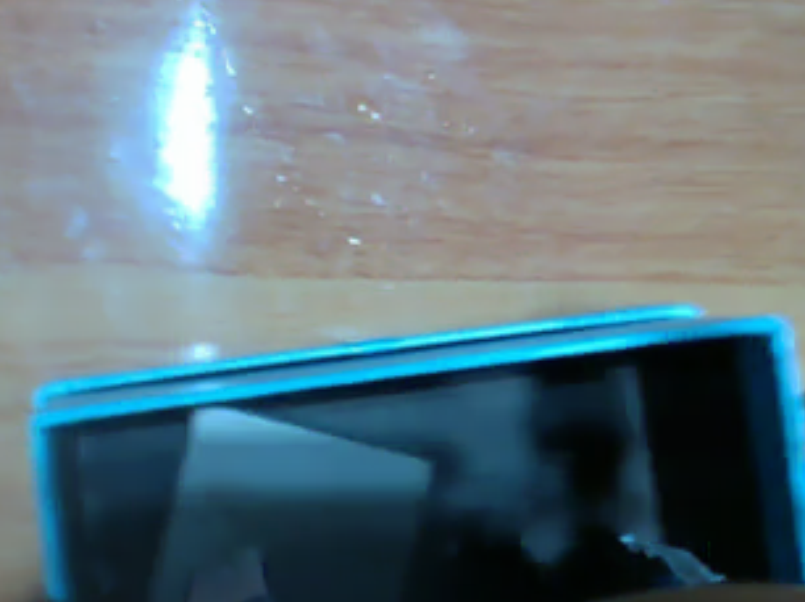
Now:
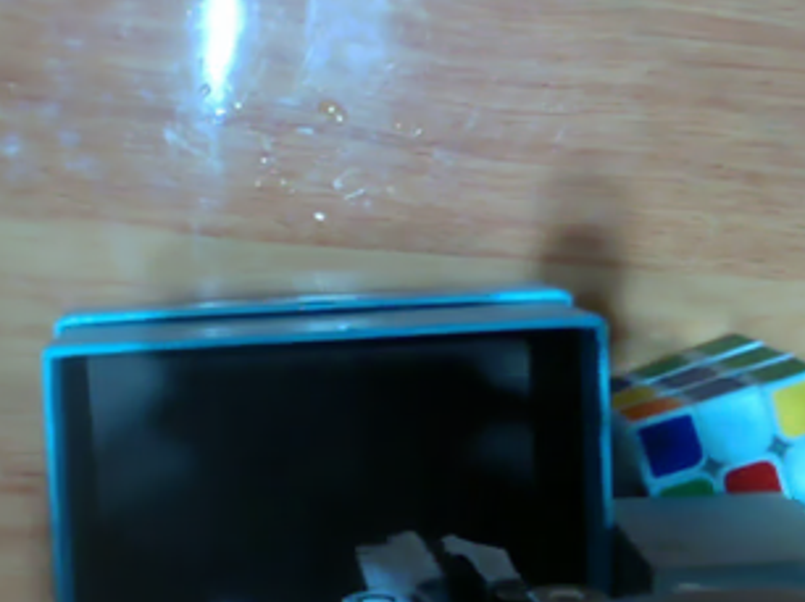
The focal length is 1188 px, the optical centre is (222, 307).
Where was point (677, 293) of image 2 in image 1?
[803, 311]
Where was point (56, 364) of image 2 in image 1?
[50, 434]
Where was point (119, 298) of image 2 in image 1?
[112, 362]
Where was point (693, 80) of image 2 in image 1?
[796, 50]
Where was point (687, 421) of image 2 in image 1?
out of view
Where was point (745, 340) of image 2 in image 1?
out of view
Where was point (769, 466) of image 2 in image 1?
out of view
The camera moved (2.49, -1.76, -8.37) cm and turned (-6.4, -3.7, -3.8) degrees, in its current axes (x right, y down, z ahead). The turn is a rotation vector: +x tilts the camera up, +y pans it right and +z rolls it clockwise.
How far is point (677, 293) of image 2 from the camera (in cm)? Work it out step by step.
Same point in image 1: (803, 311)
Lens distortion: small
Without the rotation = (803, 311) rotated by (6.4, 3.7, 3.8) degrees = (907, 218)
Parallax in x = 907 − 677 = 230 px
Pixels from centre = 907 − 222 = 685 px
Depth = (focal length × move right − pixels from centre × move ahead) ÷ parallax = (1188 × 2.49 − 685 × (-8.37)) ÷ 230 = (2958.12 − (-5733.45)) ÷ 230 = 8691.57 ÷ 230 = 37.8 cm
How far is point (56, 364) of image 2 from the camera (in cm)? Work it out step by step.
Same point in image 1: (50, 434)
Lens distortion: small
Without the rotation = (50, 434) rotated by (6.4, 3.7, 3.8) degrees = (125, 291)
Parallax in y = 291 − 364 = -73 px
Pixels from centre = 291 − 307 = -16 px
Depth = (focal length × move down − pixels from centre × move ahead) ÷ parallax = (1188 × (-1.76) − (-16) × (-8.37)) ÷ (-73) = (-2090.88 − 133.92) ÷ (-73) = -2224.8 ÷ (-73) = 30.5 cm
